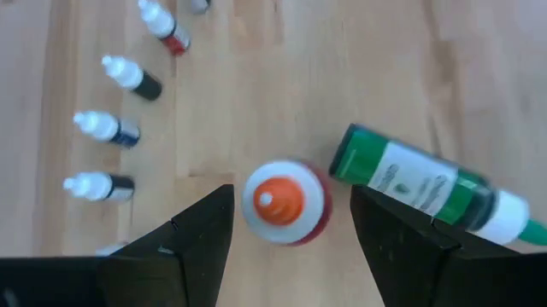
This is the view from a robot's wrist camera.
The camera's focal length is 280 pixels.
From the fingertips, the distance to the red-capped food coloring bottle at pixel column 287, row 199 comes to 2.7 cm.
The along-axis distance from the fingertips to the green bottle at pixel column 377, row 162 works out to 3.8 cm.
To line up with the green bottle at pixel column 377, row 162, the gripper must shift right.
